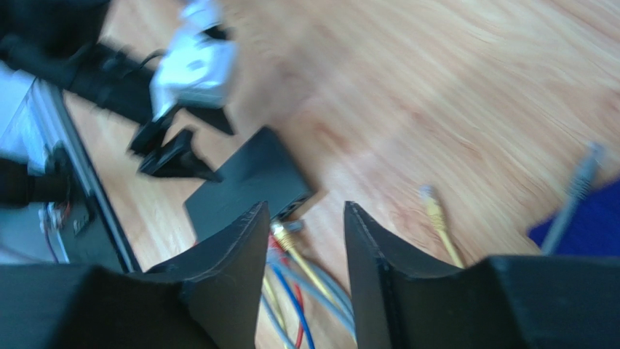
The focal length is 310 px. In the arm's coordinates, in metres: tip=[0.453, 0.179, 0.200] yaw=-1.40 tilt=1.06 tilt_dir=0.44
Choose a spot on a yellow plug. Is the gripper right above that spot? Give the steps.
Yellow plug: pixel (427, 190)
Where the gripper would land: (387, 208)
Gap right in the picture ~ 0.039 m
Gap up in the picture ~ 0.017 m
Picture right, in the arm's axes = (cos(yaw), sin(yaw)) = (cos(-1.40), sin(-1.40)) = (0.170, -0.985)
Picture up, in the arm's axes = (-sin(yaw), cos(yaw)) = (0.985, 0.170)
Move = gap right * picture right + gap up * picture up = 0.039 * (0.170, -0.985) + 0.017 * (0.985, 0.170) = (0.023, -0.036) m
Target = tip + move = (0.453, 0.179) + (0.023, -0.036) = (0.476, 0.143) m
Length of the move = sqrt(0.023**2 + (-0.036)**2) = 0.043 m
Lined up (within 0.02 m)? 0.043 >= 0.02, so no
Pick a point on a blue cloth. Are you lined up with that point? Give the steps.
Blue cloth: pixel (591, 239)
Where the gripper would land: (387, 208)
Gap right in the picture ~ 0.155 m
Gap up in the picture ~ -0.024 m
Picture right, in the arm's axes = (cos(yaw), sin(yaw)) = (cos(-1.40), sin(-1.40)) = (0.170, -0.985)
Picture up, in the arm's axes = (-sin(yaw), cos(yaw)) = (0.985, 0.170)
Move = gap right * picture right + gap up * picture up = 0.155 * (0.170, -0.985) + (-0.024) * (0.985, 0.170) = (0.003, -0.157) m
Target = tip + move = (0.453, 0.179) + (0.003, -0.157) = (0.456, 0.022) m
Length of the move = sqrt(0.003**2 + (-0.157)**2) = 0.157 m
Lined up (within 0.02 m)? 0.157 >= 0.02, so no
